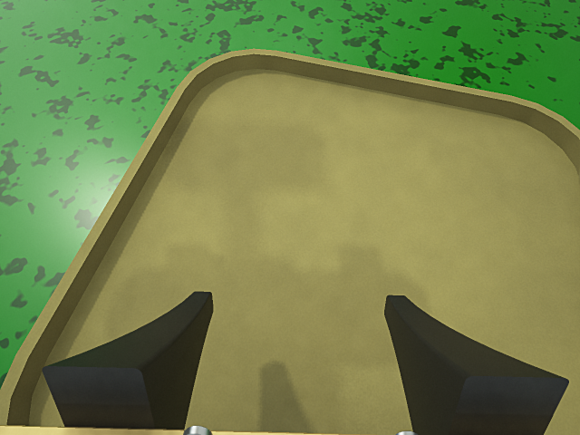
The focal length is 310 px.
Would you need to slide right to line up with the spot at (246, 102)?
No.
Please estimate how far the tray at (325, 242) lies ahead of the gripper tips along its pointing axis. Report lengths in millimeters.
Approximately 47 millimeters.
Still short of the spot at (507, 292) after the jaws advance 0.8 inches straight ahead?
Yes.
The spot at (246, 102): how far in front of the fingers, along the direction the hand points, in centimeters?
Approximately 11.1 centimeters.
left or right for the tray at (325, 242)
Right.
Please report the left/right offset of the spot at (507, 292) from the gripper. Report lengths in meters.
Right by 0.090 meters.
